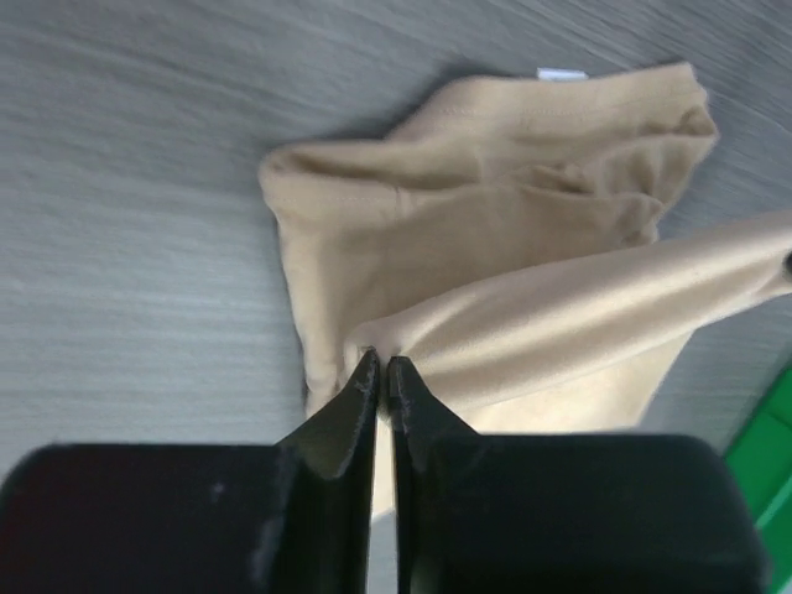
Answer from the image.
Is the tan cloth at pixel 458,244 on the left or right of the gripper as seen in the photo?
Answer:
Right.
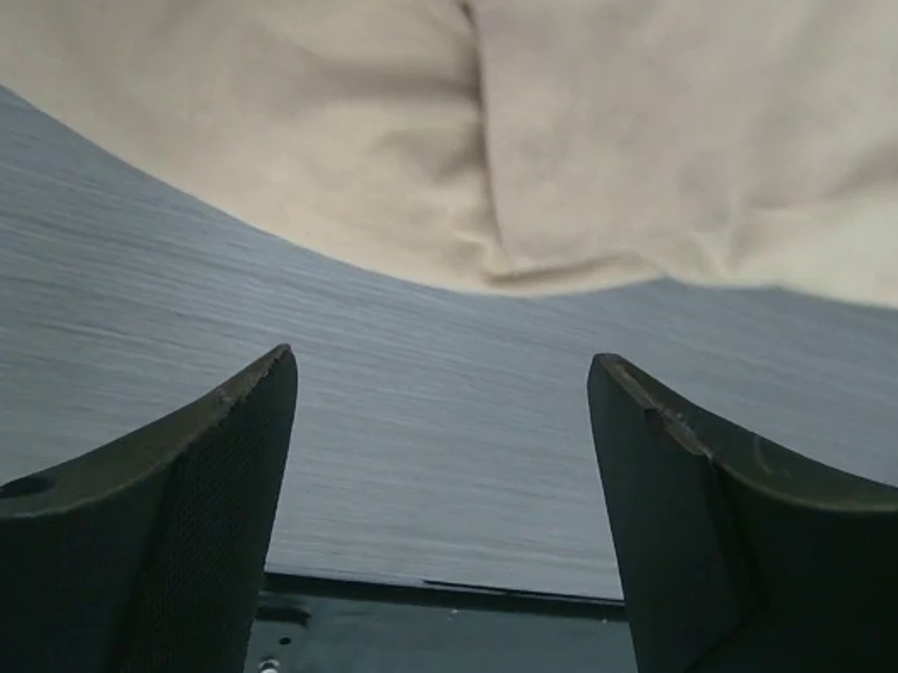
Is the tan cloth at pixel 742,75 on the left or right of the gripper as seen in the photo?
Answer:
Right.
